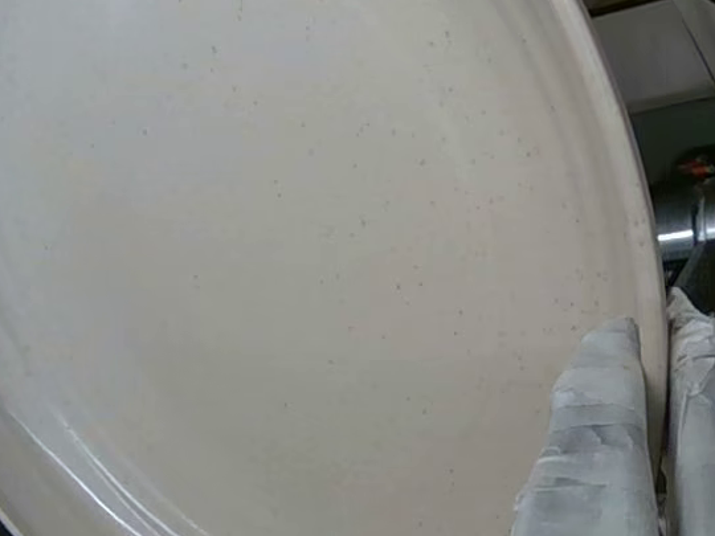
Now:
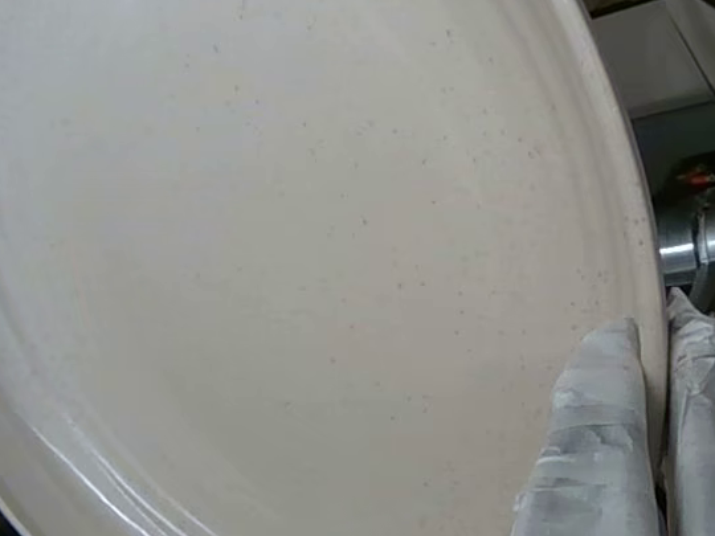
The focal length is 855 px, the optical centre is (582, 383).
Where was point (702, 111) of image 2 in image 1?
[705, 106]
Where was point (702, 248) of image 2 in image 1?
[700, 234]
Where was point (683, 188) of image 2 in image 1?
[683, 178]
